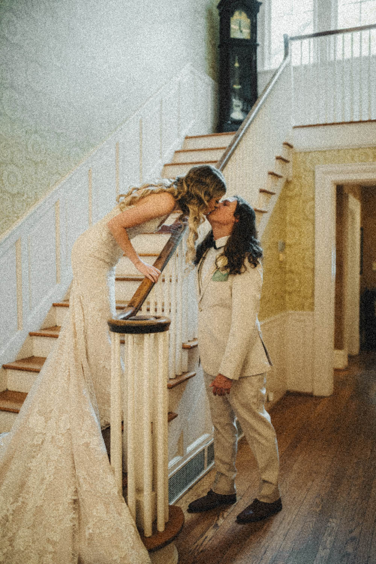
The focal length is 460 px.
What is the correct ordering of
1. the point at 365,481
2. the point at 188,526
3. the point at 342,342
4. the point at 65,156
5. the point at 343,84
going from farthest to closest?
the point at 342,342, the point at 343,84, the point at 65,156, the point at 365,481, the point at 188,526

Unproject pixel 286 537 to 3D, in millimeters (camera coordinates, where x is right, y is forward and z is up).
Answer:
(468, 2186, -1209)

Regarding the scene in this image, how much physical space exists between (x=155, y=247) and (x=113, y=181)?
31.4 inches

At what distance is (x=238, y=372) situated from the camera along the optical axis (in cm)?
214

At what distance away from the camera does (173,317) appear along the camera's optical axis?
2.43 metres

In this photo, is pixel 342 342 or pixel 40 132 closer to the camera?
pixel 40 132

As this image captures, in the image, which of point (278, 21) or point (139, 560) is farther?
point (278, 21)

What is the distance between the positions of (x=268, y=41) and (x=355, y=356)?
460cm

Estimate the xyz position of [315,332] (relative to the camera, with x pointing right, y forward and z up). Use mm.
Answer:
(1274, 4613, -502)

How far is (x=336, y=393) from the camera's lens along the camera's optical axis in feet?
15.3

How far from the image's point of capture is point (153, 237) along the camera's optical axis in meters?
3.64

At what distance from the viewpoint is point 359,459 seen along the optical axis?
3.07 m

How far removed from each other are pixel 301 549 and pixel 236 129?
4.71 meters

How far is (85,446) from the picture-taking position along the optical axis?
1.77m

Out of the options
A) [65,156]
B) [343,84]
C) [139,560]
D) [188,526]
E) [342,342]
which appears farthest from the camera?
[342,342]

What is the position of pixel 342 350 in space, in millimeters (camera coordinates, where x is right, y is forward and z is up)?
(1920, 5734, -858)

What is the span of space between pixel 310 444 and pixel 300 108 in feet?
14.5

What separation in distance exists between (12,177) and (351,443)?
2973 millimetres

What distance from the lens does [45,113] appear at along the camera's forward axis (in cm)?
325

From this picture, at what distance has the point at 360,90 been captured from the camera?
4.46 meters

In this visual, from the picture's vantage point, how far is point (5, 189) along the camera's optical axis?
2.91 meters

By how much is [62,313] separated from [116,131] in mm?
1705
